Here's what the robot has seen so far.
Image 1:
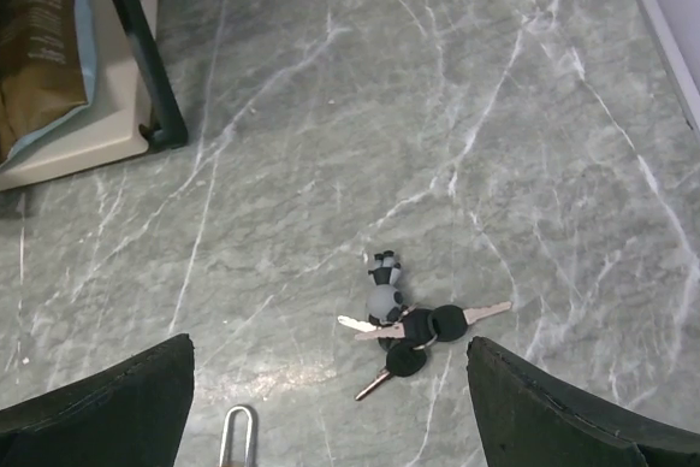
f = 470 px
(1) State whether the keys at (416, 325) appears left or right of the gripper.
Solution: The keys at (416, 325)? right.
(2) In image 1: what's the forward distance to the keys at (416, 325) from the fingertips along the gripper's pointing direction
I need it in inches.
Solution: I'd say 4.8 in.
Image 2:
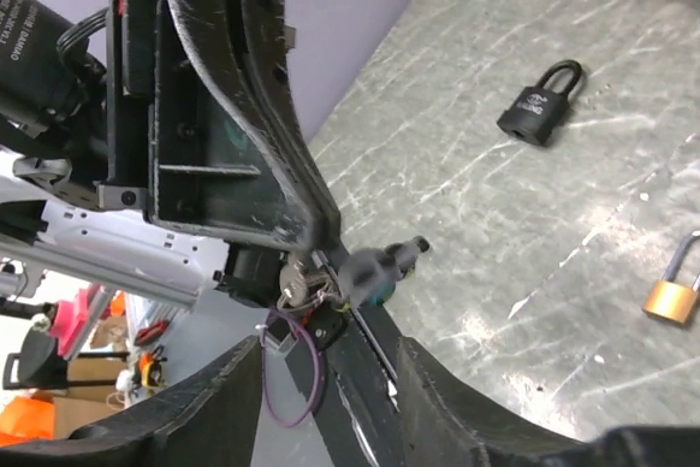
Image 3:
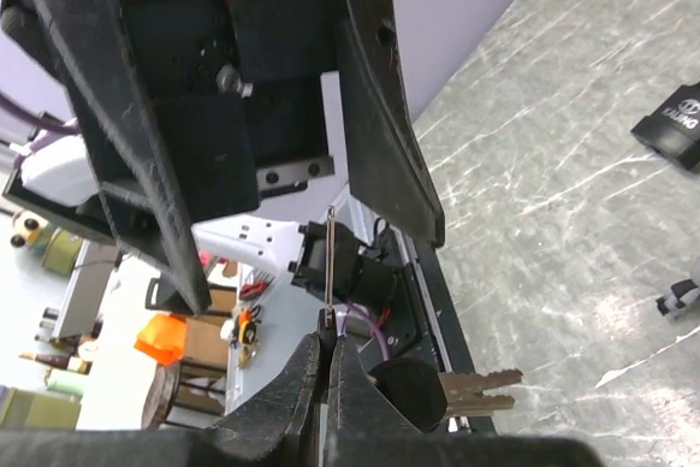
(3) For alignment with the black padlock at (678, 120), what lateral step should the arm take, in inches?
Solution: Should be 10.0 in right.
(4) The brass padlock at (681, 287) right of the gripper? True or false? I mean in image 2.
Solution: True.
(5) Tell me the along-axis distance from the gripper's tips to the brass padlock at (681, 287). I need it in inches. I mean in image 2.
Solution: 5.6 in.
